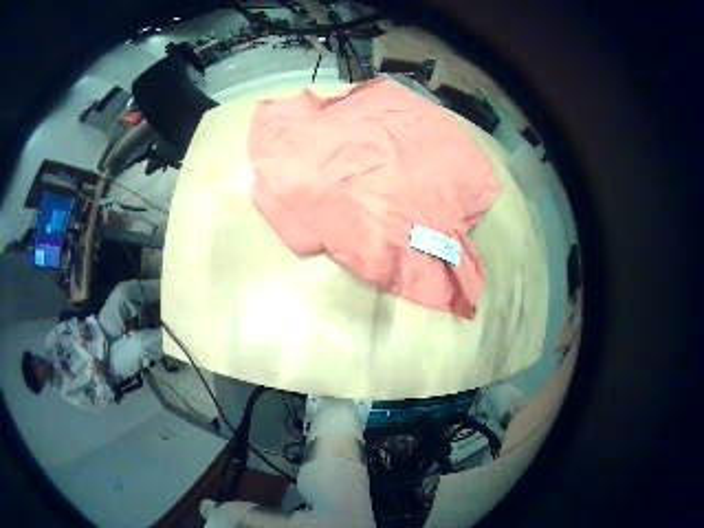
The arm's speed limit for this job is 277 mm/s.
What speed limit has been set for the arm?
277 mm/s

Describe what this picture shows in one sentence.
A fisheye view shows a crumpled pink cloth with a small white label lying on a pale table, with a seated person, a lit screen and cables in the room around it.

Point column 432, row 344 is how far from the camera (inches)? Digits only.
9

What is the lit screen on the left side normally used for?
Displaying information from a computer

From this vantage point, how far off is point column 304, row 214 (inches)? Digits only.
10

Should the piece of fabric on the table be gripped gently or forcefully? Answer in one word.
Gently

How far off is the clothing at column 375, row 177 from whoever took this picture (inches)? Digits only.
9

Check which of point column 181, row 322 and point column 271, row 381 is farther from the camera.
point column 181, row 322

